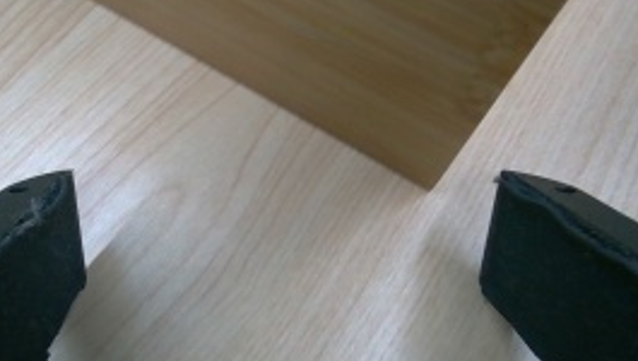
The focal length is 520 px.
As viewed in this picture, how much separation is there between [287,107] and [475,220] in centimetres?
4.6

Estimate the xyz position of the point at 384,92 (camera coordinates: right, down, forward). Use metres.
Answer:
(0.011, -0.015, 0.097)

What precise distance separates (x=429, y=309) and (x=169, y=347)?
0.049 m

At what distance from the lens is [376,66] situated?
0.093 meters

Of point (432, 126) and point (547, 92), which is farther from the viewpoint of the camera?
point (547, 92)

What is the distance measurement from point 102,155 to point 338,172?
0.165 ft

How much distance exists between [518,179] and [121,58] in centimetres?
8.8

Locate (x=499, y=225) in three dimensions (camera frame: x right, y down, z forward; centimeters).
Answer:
(3.0, 0.8, 9.1)

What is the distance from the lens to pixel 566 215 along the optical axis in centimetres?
7.8

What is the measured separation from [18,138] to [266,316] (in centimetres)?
6.6

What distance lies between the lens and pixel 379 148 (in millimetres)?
110

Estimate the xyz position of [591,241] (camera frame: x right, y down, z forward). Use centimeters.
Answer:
(3.5, 0.8, 7.3)

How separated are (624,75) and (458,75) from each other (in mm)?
72

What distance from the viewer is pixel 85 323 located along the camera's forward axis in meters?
0.090

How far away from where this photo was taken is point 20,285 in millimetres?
64

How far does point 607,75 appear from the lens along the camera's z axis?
135 millimetres

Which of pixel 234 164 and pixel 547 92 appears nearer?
pixel 234 164

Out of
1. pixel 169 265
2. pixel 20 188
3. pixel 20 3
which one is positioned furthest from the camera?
pixel 20 3

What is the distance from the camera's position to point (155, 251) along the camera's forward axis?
9.9 centimetres

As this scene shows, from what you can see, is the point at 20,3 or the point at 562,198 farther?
the point at 20,3

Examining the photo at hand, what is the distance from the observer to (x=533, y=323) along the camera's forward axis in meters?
0.084

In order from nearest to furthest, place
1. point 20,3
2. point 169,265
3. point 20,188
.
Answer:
point 20,188 < point 169,265 < point 20,3

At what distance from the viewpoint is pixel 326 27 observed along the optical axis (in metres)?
0.093
